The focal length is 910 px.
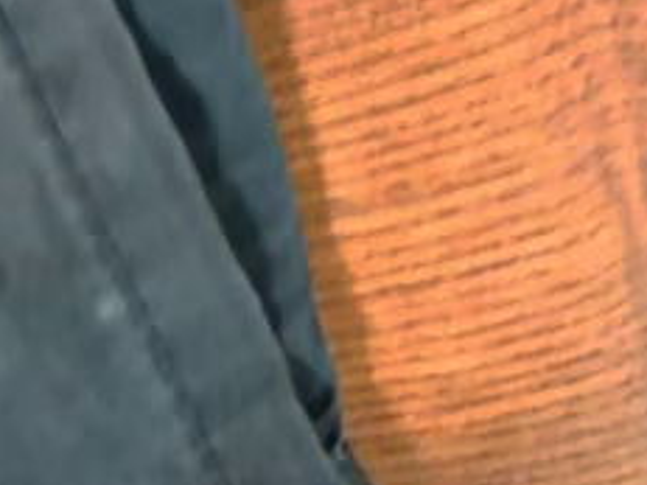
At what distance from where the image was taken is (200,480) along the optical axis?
101 millimetres

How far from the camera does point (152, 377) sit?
0.326 feet

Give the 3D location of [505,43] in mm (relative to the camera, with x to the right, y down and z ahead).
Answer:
(18, -20, 95)

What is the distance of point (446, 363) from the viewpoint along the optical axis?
100 mm

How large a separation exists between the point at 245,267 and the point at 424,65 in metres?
0.03

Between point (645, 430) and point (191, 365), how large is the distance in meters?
0.05

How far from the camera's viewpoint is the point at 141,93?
0.315ft

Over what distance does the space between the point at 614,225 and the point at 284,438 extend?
0.04 m

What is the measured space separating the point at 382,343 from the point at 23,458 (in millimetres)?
43

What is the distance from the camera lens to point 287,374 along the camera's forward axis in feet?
0.33

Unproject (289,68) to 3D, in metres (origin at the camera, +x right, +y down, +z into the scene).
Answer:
(-0.004, -0.018, 0.096)

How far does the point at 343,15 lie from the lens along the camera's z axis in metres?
0.10

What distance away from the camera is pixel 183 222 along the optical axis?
3.83 inches

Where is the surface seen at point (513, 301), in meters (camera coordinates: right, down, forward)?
(0.020, 0.006, 0.099)

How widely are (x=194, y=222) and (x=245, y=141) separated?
10 mm

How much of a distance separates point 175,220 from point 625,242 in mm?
48

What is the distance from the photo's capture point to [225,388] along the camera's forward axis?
99 mm

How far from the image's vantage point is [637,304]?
0.10 metres
